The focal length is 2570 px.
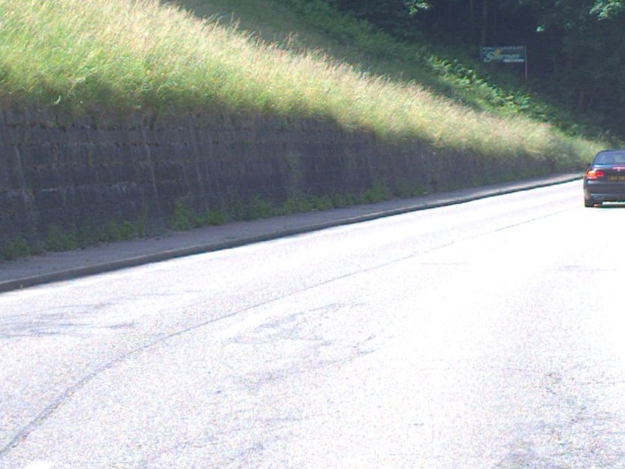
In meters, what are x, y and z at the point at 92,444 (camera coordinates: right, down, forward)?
(-1.13, 1.07, 13.19)

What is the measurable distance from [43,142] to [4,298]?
387 inches

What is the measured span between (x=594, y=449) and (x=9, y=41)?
2286cm

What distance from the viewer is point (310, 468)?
12.1m

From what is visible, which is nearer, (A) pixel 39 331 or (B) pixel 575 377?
(B) pixel 575 377

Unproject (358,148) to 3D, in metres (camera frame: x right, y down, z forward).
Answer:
(1.06, -1.96, 59.22)

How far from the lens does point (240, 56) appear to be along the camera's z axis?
160ft

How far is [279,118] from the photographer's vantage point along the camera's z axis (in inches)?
2000

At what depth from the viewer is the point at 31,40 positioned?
1426 inches

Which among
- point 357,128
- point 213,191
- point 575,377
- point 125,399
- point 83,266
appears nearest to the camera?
point 125,399

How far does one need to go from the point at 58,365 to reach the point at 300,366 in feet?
5.50

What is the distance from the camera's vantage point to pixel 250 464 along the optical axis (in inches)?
481

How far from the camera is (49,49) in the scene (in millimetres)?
37028

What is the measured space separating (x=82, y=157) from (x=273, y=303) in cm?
1359

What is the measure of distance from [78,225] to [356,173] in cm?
2318

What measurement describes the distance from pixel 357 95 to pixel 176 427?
152 feet

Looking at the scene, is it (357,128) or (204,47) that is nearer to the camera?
(204,47)

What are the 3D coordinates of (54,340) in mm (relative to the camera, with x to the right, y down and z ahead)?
(-2018, 819, 20159)

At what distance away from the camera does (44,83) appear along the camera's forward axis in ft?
117

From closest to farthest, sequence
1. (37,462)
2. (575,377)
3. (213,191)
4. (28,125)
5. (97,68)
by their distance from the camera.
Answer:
(37,462)
(575,377)
(28,125)
(97,68)
(213,191)

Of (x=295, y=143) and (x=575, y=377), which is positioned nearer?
(x=575, y=377)

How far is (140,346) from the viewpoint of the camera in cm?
1915

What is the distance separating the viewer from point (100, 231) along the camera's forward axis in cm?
3670
